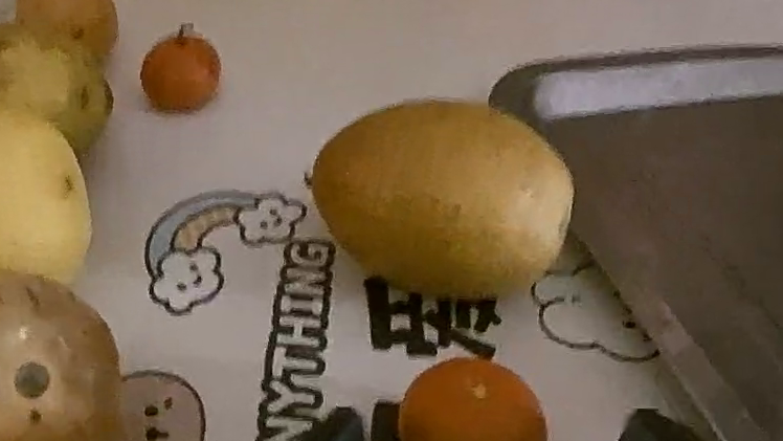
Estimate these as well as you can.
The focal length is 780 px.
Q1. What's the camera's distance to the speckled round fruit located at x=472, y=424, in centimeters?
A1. It's 15.5 cm away.

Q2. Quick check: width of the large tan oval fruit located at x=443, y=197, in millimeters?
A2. Somewhere near 65 mm.

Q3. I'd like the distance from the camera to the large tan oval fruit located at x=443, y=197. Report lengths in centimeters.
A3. The camera is 18.4 cm from the large tan oval fruit located at x=443, y=197.

